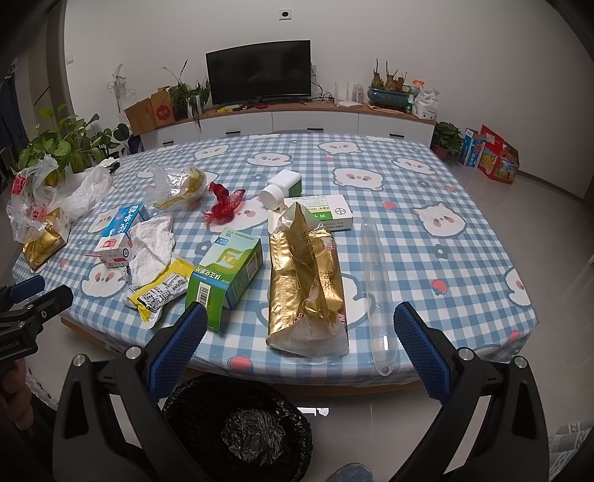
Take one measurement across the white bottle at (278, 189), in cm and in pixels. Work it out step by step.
True span ~ 7.6 cm
Edges: (260, 200), (301, 177)
Span in pixels = sqrt((301 - 260)**2 + (200 - 177)**2) = 47 px
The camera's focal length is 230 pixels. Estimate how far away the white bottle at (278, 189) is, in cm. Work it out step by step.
Depth = focal length * true span / span in pixels = 230 * 7.6 / 47 = 37.2 cm
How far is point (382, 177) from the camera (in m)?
0.436
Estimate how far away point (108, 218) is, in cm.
37.0
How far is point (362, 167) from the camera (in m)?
0.461
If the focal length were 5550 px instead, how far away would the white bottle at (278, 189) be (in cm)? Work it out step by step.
Depth = focal length * true span / span in pixels = 5550 * 7.6 / 47 = 897.4 cm
